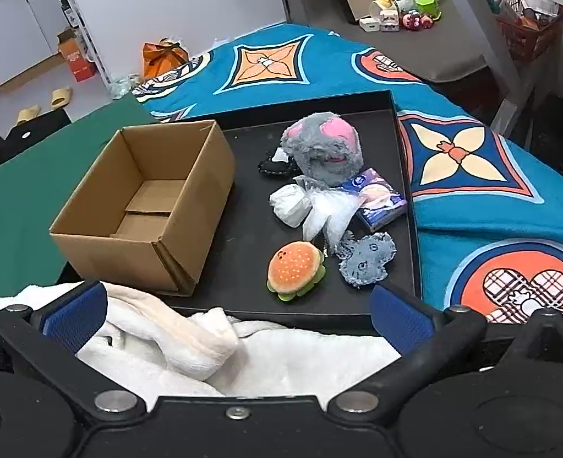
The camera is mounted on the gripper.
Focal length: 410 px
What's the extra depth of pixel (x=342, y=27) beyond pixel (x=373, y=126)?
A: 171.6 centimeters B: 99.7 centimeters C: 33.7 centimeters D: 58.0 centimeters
C: 33.7 centimeters

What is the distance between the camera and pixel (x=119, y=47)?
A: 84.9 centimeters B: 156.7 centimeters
B: 156.7 centimeters

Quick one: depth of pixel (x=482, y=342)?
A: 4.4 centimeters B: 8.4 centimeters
B: 8.4 centimeters

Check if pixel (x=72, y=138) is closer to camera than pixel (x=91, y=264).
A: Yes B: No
B: No

